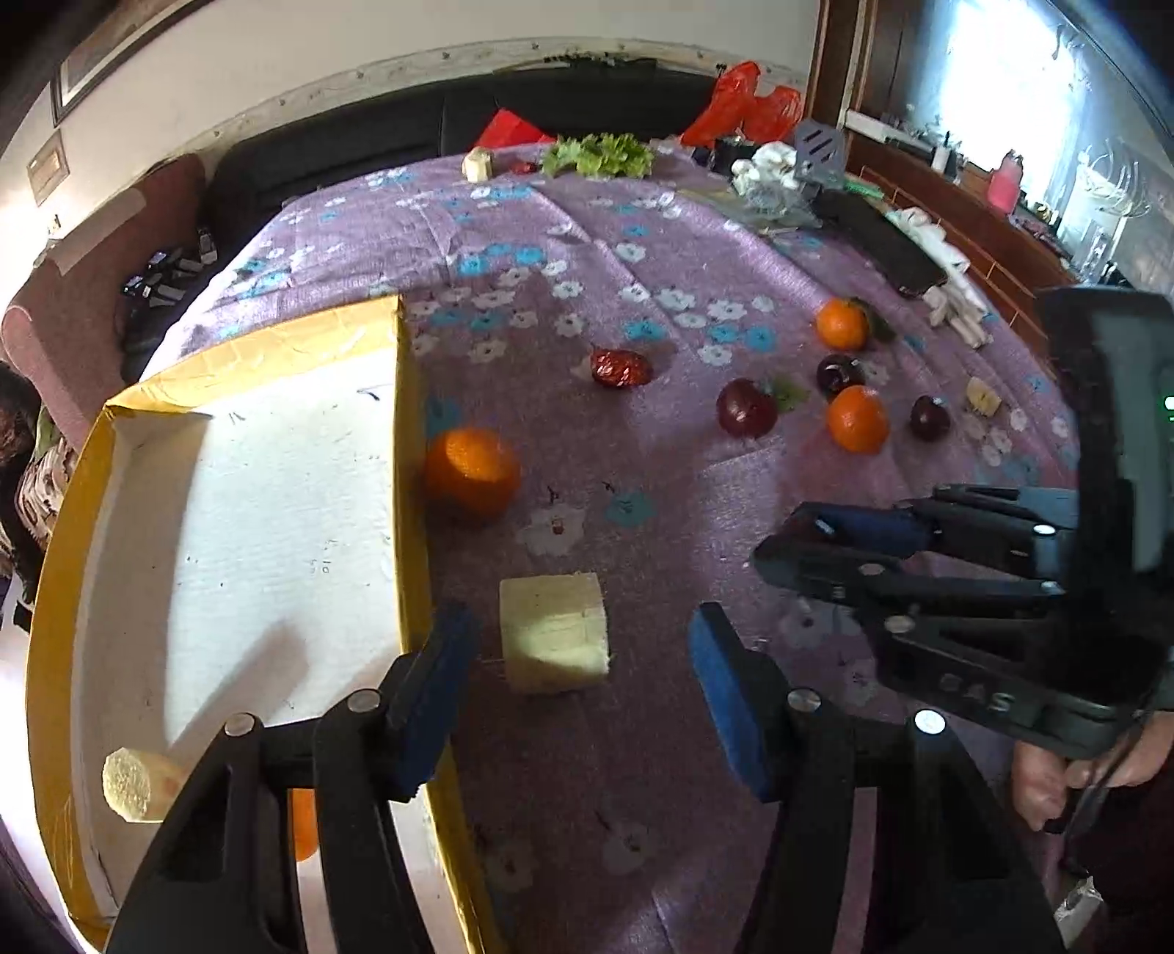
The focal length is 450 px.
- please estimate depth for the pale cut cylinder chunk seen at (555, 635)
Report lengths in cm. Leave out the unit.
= 12
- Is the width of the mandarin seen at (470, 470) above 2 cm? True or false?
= True
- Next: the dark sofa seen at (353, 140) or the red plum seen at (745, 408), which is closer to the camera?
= red plum
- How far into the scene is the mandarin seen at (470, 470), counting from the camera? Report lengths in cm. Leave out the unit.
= 15
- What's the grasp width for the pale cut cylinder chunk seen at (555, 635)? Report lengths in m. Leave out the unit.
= 0.03
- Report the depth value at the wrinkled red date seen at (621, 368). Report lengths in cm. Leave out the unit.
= 21
